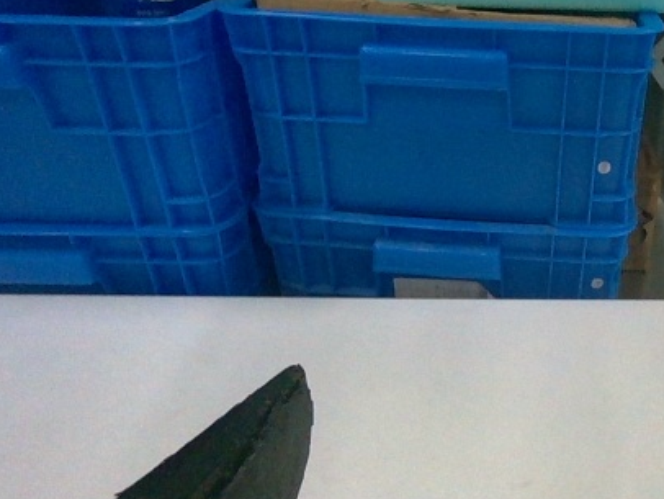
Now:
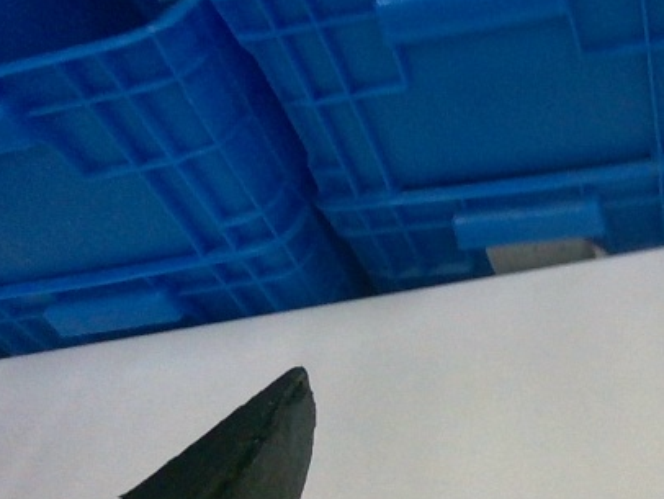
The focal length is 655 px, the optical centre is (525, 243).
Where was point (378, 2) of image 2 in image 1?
[363, 48]
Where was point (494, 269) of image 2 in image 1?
[397, 296]
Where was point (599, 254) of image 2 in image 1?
[491, 297]
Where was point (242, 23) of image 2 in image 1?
[242, 38]
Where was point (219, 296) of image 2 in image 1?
[137, 271]
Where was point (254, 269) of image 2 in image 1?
[181, 250]
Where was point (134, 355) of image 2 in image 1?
[34, 308]
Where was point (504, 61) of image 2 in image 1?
[449, 119]
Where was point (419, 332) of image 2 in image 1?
[324, 329]
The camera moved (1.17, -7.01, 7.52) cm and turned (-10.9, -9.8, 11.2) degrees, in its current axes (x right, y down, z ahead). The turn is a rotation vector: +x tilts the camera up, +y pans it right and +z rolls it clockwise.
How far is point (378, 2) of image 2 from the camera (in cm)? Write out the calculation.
Match in image 1: (363, 48)
Lens distortion: small
Corrected for the turn = (363, 48) rotated by (10.9, 9.8, -11.2) degrees = (422, -61)
Parallax in y = -61 - 2 = -63 px
Pixels from centre = -61 - 243 = -304 px
Depth = (focal length · move down - pixels from centre · move ahead) / parallax = (655 · (-7.01) - (-304) · 7.52) / (-63) = (-4591.55 - (-2286.08)) / (-63) = -2305.47 / (-63) = 36.6 cm
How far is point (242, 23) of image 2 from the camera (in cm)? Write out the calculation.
Match in image 1: (242, 38)
Lens distortion: small
Corrected for the turn = (242, 38) rotated by (10.9, 9.8, -11.2) degrees = (306, -39)
Parallax in x = 306 - 242 = 64 px
Pixels from centre = 306 - 525 = -219 px
Depth = (focal length · move right - pixels from centre · move ahead) / parallax = (655 · 1.17 - (-219) · 7.52) / 64 = (766.35 - (-1646.88)) / 64 = 2413.23 / 64 = 37.7 cm
